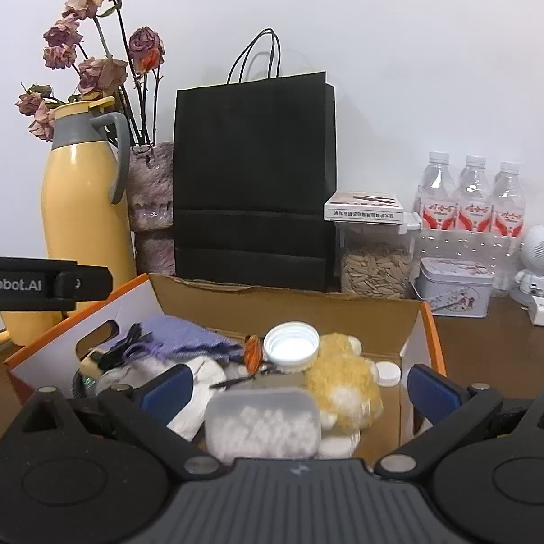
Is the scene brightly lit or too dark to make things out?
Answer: Brightly lit
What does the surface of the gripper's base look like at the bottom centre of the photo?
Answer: Black with parallel ridges
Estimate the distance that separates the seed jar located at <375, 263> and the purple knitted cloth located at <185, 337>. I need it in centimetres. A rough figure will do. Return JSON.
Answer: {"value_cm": 30}
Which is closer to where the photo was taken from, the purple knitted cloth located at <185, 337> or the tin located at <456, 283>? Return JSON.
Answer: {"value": "purple knitted cloth"}
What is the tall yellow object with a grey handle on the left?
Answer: A jug or thermos flask
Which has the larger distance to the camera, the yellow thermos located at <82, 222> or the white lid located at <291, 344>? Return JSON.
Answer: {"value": "yellow thermos"}
